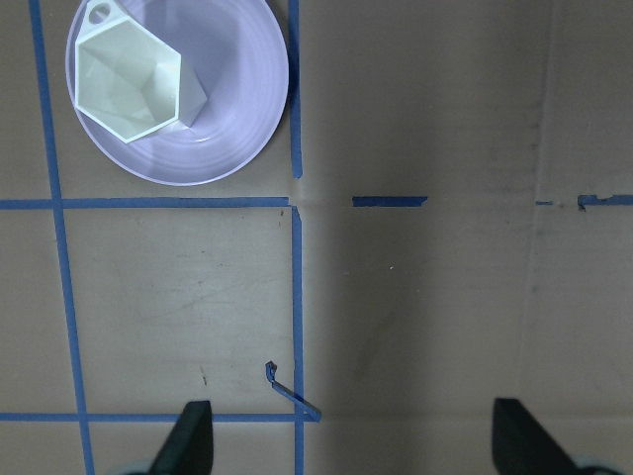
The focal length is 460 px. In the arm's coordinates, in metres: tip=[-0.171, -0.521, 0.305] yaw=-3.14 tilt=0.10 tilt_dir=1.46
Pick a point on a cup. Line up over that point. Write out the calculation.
Cup: pixel (130, 80)
Spot straight below the gripper: (334, 234)
Offset right in the picture ~ -0.183 m
Offset up in the picture ~ 0.145 m
Picture right, in the arm's axes = (cos(yaw), sin(yaw)) = (cos(-3.14), sin(-3.14)) = (-1.000, -0.002)
Picture up, in the arm's axes = (-sin(yaw), cos(yaw)) = (0.002, -1.000)
Move = offset right * picture right + offset up * picture up = -0.183 * (-1.000, -0.002) + 0.145 * (0.002, -1.000) = (0.183, -0.145) m
Target = tip + move = (-0.171, -0.521) + (0.183, -0.145) = (0.012, -0.666) m
Distance to move = sqrt(0.183**2 + (-0.145)**2) = 0.233 m
Lined up already (within 0.02 m)? 0.233 >= 0.02, so no
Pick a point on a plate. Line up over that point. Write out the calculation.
Plate: pixel (242, 110)
Spot straight below the gripper: (334, 234)
Offset right in the picture ~ -0.087 m
Offset up in the picture ~ 0.121 m
Picture right, in the arm's axes = (cos(yaw), sin(yaw)) = (cos(-3.14), sin(-3.14)) = (-1.000, -0.002)
Picture up, in the arm's axes = (-sin(yaw), cos(yaw)) = (0.002, -1.000)
Move = offset right * picture right + offset up * picture up = -0.087 * (-1.000, -0.002) + 0.121 * (0.002, -1.000) = (0.087, -0.121) m
Target = tip + move = (-0.171, -0.521) + (0.087, -0.121) = (-0.084, -0.642) m
Distance to move = sqrt(0.087**2 + (-0.121)**2) = 0.149 m
Lined up already (within 0.02 m)? 0.149 >= 0.02, so no
